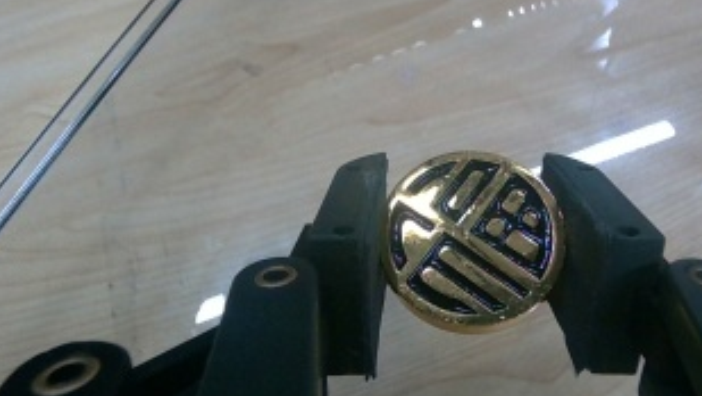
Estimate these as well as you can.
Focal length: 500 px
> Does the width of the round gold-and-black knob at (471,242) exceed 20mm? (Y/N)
Y.
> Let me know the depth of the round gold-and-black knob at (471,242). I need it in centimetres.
9.3cm from the camera.
